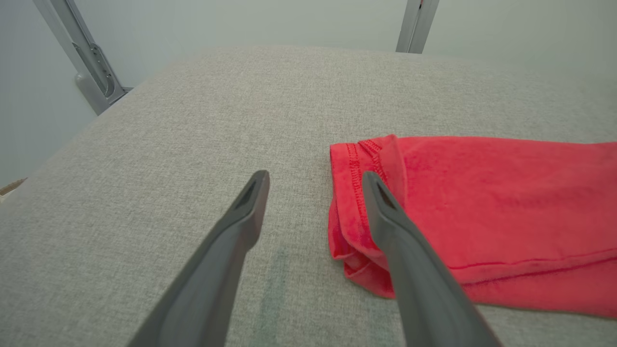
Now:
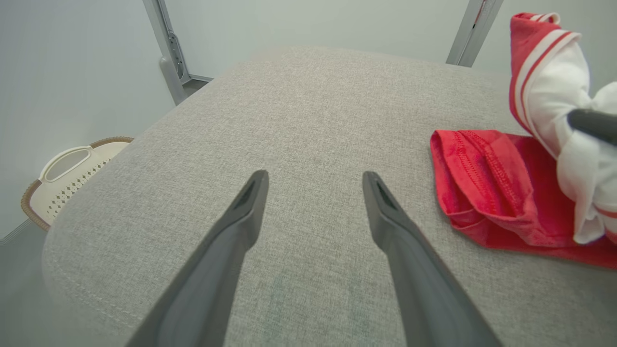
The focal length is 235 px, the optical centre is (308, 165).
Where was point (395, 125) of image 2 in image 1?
[330, 142]
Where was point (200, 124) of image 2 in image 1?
[77, 172]
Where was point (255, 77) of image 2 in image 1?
[163, 94]
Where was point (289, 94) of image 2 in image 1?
[201, 113]
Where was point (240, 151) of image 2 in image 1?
[121, 211]
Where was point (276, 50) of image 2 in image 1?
[197, 55]
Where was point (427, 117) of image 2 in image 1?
[369, 126]
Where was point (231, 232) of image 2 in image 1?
on the gripper
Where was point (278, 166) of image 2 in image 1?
[171, 230]
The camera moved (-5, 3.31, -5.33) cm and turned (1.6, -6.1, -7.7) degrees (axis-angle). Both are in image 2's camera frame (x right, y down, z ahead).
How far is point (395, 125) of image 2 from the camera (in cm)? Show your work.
Match in image 1: (330, 142)
Lens distortion: small
Corrected for the turn = (330, 142) rotated by (-1.6, 6.1, 7.7) degrees = (358, 153)
Shift in x = 358 − 395 = -37 px
Pixels from centre = 358 − 308 = 50 px
Depth = (focal length × move right − pixels from centre × move ahead) / shift = (235 × (-5) − 50 × (-5.33)) / (-37) = (-1175 − (-266.5)) / (-37) = -908.5 / (-37) = 24.6 cm
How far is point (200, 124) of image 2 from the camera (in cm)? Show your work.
Match in image 1: (77, 172)
Lens distortion: too large to triangulate
Estimated depth ≈ 25.8 cm
